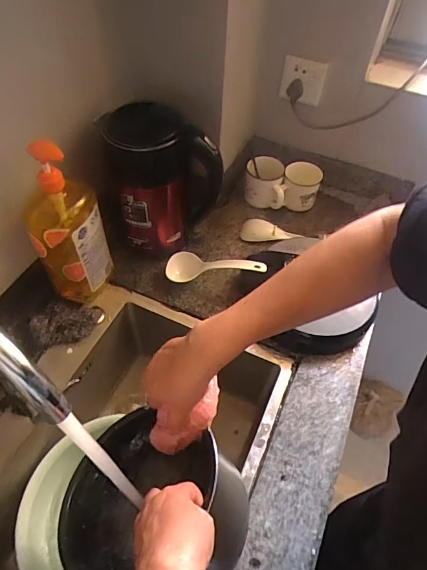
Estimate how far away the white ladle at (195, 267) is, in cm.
73.5
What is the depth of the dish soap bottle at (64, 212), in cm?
62.7
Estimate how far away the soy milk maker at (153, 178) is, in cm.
71.0
